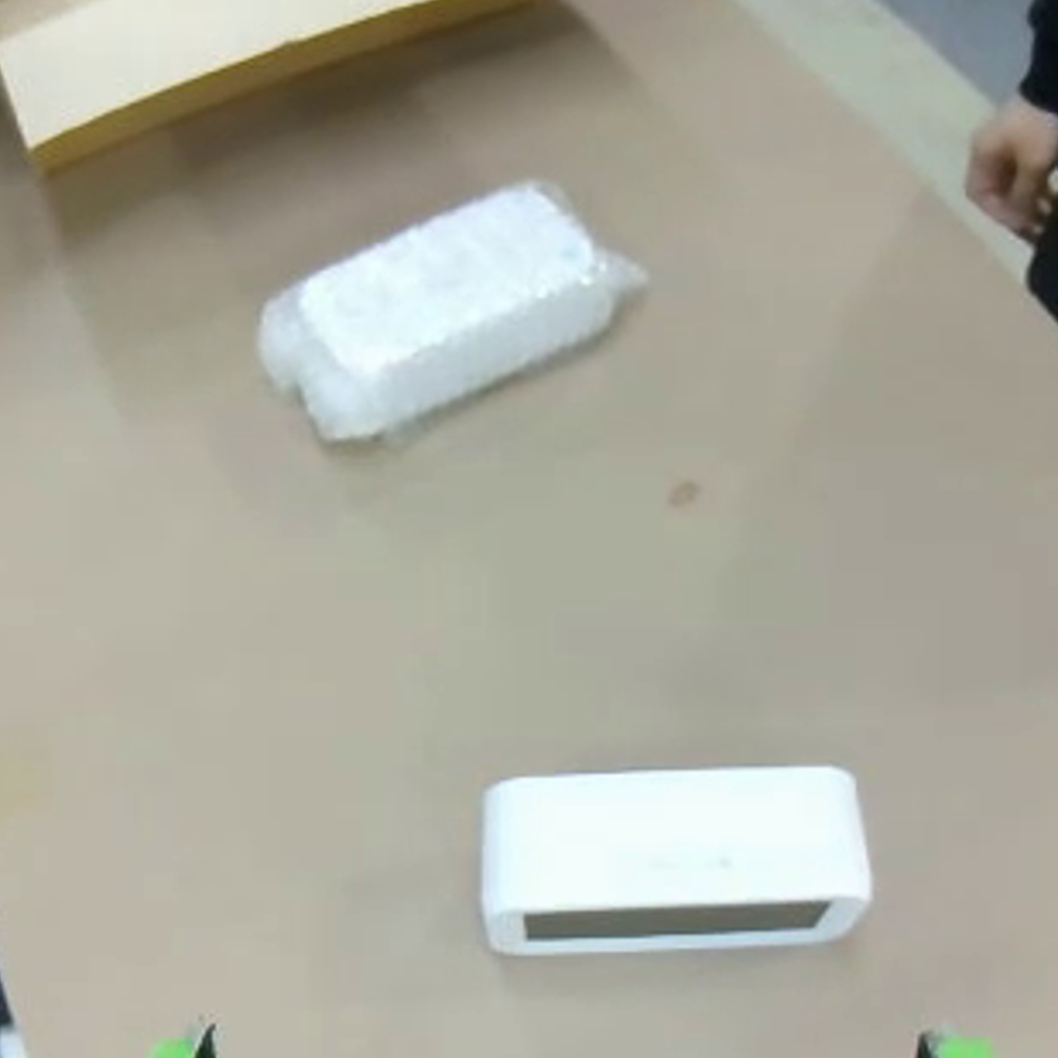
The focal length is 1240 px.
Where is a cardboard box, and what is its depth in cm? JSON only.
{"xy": [279, 15], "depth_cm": 57.3}
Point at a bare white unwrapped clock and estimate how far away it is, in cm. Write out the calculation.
Pixel: (672, 854)
Endpoints: (482, 868), (869, 853)
Size in pixels = √((869 − 482)² + (868 − 853)²) = 387 px
True size ≈ 13.3 cm
Distance from the camera = focal length × true size / size in pixels = 1240 × 13.3 / 387 = 42.6 cm
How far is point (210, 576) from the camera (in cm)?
55.5
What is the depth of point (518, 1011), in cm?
46.5
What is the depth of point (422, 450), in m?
0.579
